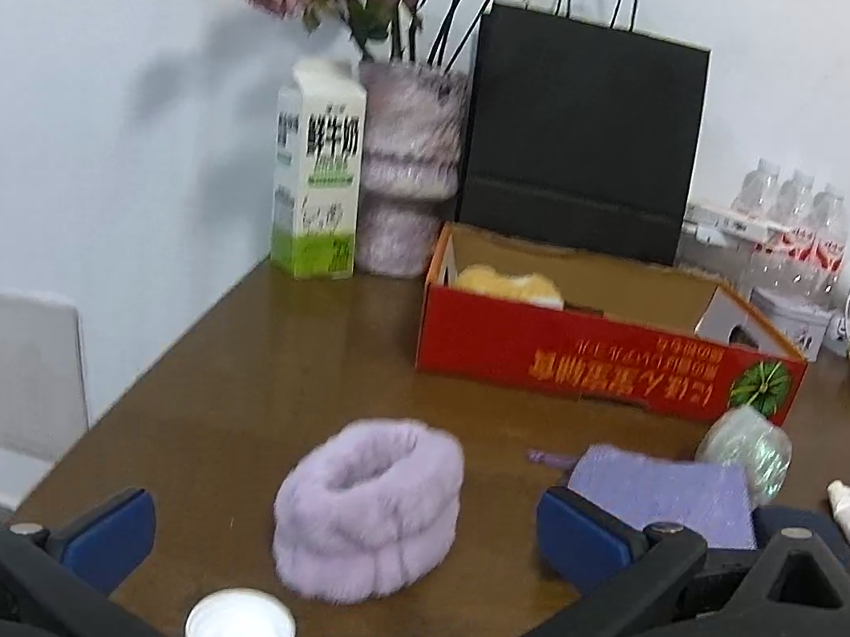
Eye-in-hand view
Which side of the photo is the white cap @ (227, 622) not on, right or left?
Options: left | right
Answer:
right
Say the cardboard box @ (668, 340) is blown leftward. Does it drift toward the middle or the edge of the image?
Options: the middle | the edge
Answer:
the middle
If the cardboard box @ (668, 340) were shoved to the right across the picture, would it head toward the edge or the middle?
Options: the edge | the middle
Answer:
the edge
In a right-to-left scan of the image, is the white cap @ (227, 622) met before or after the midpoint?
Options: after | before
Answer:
after
